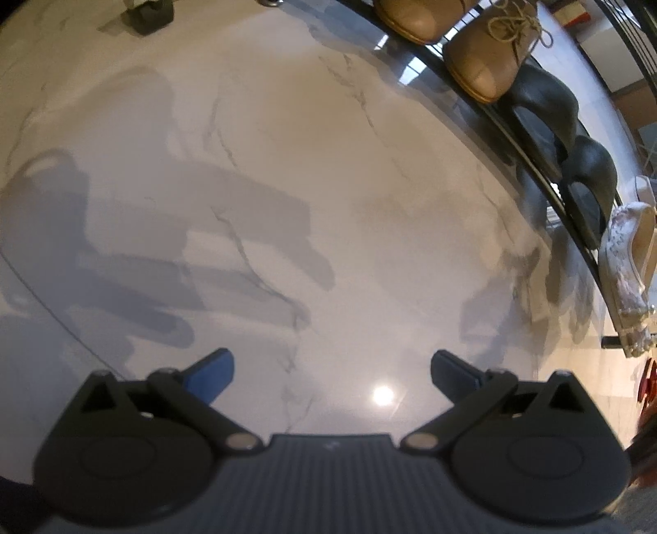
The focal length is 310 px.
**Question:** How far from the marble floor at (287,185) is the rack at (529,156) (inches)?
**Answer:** ~9.9 inches.

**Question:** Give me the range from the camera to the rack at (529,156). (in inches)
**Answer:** ~9.8 inches.

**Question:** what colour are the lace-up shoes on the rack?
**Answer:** They're brown.

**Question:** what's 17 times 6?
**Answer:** 102

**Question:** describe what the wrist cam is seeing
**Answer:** The camera looks down at a glossy, marble-look floor with grey veins, shadows and a bright light reflection. A black rack with several shoes on it runs along the upper right. The dark two-jaw gripper is open at the bottom of the view.

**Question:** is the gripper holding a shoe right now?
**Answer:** No, there's nothing between its jaws.

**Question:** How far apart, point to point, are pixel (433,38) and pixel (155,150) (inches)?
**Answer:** ~9.9 inches.

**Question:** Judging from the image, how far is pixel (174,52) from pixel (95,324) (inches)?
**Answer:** ~8.8 inches.

